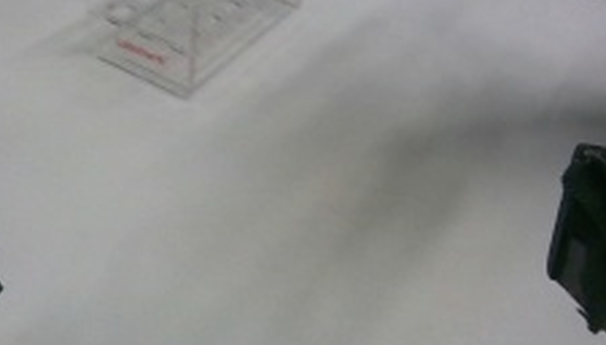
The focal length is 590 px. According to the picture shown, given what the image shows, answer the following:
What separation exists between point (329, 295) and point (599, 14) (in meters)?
0.397

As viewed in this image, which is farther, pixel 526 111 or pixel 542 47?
pixel 542 47

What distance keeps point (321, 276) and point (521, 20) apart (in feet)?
1.071

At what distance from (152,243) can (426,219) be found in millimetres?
140

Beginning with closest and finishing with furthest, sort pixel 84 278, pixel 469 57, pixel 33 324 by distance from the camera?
pixel 33 324
pixel 84 278
pixel 469 57

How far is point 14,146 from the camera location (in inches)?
11.58

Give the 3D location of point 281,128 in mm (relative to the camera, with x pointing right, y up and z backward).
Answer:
(-14, 26, -347)

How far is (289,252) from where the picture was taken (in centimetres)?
28.1

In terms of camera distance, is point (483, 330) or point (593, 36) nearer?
point (483, 330)

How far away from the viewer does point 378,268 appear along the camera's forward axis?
0.934 feet

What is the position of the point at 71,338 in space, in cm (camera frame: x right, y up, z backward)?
(-9.3, -6.7, -22.6)

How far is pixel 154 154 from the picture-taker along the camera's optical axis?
310 millimetres

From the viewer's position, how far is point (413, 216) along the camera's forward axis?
0.314m

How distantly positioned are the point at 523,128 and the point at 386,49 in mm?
107

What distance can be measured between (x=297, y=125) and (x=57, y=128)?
0.139m

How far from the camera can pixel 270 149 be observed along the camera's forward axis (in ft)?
1.088

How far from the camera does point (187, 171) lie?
306 millimetres

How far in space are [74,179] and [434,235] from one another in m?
0.184

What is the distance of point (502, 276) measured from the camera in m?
0.296

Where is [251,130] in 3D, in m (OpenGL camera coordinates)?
(-0.031, 0.024, -0.340)

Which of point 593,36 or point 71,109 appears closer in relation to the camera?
point 71,109

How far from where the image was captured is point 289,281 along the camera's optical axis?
10.58 inches

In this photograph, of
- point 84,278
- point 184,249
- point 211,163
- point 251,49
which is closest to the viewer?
point 84,278
